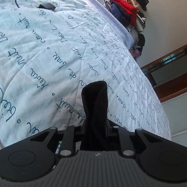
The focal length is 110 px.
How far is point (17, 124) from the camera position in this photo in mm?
110

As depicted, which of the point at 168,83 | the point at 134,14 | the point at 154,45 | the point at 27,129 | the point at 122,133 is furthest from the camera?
the point at 168,83

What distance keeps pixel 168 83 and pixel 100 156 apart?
3.00 m

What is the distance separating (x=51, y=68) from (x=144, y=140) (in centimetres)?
18.2

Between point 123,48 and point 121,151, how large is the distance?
2.018ft

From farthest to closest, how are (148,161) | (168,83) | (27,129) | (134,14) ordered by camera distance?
(168,83)
(134,14)
(27,129)
(148,161)

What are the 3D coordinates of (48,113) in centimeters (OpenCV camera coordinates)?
(-6.8, 3.0, 15.1)

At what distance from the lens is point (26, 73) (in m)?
0.14

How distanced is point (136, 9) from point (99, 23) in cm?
144.2

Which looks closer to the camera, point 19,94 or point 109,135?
point 109,135

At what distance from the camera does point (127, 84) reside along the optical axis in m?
0.40

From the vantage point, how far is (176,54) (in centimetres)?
312.4

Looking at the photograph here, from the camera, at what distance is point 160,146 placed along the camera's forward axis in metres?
0.06

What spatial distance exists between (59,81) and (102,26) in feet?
1.61

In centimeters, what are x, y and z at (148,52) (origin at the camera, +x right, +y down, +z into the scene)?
(130.1, -98.2, 219.6)

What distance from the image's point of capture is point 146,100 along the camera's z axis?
0.50m

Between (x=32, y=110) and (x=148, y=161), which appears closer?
(x=148, y=161)

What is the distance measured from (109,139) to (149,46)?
264.4 cm

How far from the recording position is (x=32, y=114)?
13.2 centimetres

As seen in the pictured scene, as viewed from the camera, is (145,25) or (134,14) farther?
(145,25)

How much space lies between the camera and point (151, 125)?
16.97 inches

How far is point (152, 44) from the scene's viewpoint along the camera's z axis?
6.679 ft

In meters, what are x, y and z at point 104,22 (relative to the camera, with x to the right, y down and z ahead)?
(0.061, -0.425, 0.540)
